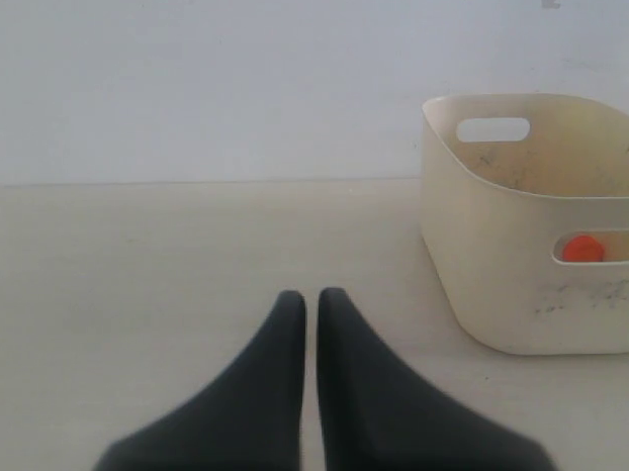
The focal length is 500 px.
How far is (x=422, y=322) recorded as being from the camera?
0.433 m

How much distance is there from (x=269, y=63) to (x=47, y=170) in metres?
0.343

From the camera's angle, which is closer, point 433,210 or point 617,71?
point 433,210

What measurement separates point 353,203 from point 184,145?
24.2 cm

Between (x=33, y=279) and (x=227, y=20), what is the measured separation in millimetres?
356

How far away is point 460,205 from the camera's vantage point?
393 millimetres

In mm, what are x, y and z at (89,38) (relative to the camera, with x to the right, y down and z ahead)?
(-271, -237, 594)

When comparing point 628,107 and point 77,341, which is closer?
point 77,341

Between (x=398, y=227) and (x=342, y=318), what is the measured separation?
19.10 inches

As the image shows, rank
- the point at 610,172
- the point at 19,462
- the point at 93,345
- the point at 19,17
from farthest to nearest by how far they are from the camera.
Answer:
1. the point at 19,17
2. the point at 610,172
3. the point at 93,345
4. the point at 19,462

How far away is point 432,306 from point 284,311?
0.368 m

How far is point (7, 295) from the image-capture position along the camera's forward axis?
48.0cm

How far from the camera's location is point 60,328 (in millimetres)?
439

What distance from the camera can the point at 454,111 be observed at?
0.515m

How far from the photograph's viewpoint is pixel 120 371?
0.395m

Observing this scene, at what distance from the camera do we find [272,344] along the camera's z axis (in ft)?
0.307

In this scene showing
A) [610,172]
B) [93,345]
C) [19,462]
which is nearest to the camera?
[19,462]

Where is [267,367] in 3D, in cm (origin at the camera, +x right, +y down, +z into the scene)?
(-0.8, 2.2, 8.3)

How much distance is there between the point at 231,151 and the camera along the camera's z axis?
0.672 meters

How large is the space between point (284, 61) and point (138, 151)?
0.234 metres

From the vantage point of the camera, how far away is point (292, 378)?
0.078m

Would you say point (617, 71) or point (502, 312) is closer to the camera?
point (502, 312)

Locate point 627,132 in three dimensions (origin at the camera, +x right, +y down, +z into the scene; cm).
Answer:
(28.5, -9.4, 45.7)
